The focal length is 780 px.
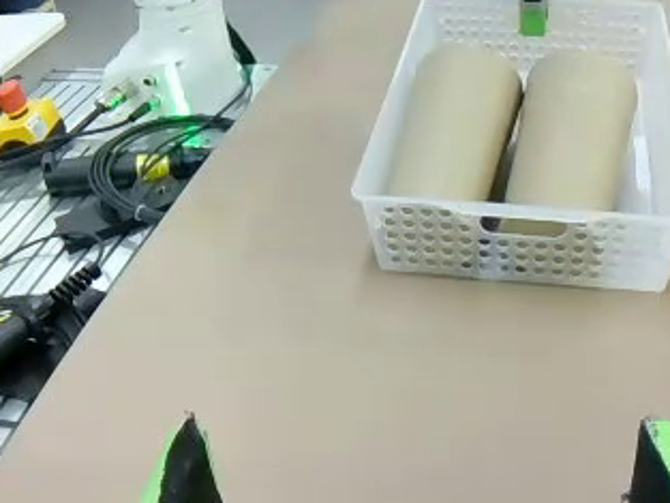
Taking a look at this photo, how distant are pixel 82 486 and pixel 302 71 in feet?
1.643

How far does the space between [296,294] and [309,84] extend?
1.012ft

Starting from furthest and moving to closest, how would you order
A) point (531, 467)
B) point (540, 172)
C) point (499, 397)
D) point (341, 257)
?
point (341, 257), point (540, 172), point (499, 397), point (531, 467)

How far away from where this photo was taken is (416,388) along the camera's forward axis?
1.444 ft

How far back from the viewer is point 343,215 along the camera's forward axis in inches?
22.78

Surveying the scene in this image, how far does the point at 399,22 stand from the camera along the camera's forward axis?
2.835ft

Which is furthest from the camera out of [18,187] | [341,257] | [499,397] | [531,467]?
[18,187]

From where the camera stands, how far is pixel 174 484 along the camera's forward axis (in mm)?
120

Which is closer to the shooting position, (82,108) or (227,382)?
(227,382)

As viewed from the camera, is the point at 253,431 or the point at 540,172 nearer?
the point at 253,431

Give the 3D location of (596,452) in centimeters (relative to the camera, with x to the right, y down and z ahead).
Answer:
(13.6, 10.8, 38.7)

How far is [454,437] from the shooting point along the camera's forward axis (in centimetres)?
40.9

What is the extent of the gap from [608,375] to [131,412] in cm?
28.0

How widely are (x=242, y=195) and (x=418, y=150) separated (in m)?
0.170

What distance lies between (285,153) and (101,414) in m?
0.294

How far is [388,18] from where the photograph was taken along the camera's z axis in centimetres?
87.4

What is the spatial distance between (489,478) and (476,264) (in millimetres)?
154

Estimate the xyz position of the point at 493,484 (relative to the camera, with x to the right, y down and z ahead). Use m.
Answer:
(0.079, 0.120, 0.382)

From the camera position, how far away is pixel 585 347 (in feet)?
1.468

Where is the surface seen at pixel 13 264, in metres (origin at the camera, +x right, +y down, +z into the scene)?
(-0.354, 0.017, 0.810)

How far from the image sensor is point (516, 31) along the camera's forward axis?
0.644 metres

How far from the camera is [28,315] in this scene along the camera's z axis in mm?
672

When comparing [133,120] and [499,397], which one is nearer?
[499,397]
